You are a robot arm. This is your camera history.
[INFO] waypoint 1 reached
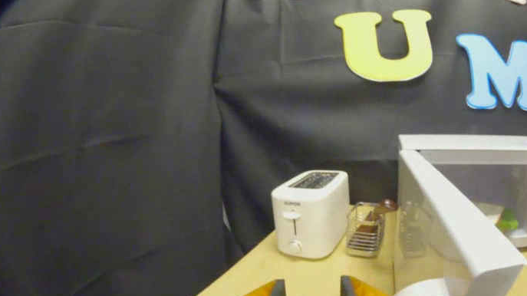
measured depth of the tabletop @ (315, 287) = 15.2 inches
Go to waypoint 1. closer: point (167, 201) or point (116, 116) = point (116, 116)
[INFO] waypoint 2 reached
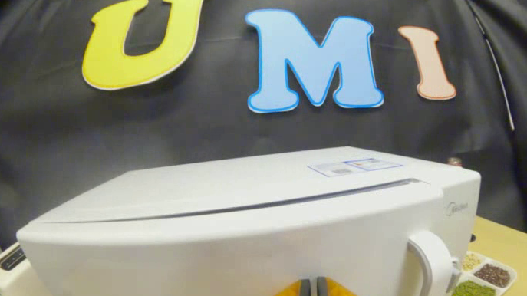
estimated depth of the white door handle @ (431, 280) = 4.3 inches
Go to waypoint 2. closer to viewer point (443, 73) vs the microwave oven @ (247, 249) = the microwave oven @ (247, 249)
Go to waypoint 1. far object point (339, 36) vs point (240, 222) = point (240, 222)
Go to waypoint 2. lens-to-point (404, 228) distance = 5.5 inches
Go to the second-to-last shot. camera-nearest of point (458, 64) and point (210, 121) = point (458, 64)
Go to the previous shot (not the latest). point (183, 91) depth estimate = 33.0 inches
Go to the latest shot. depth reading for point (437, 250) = 4.8 inches
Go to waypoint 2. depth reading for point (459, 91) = 24.5 inches
